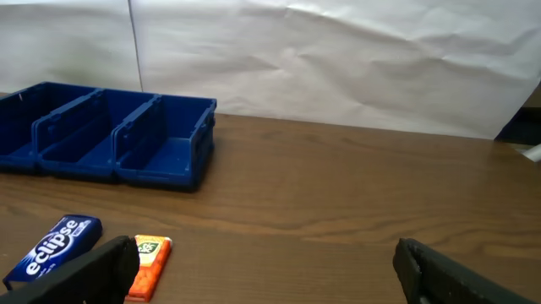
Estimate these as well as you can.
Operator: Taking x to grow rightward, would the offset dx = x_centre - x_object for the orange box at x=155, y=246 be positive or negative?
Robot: Positive.
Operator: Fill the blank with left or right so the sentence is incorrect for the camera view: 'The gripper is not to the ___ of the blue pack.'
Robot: Right.
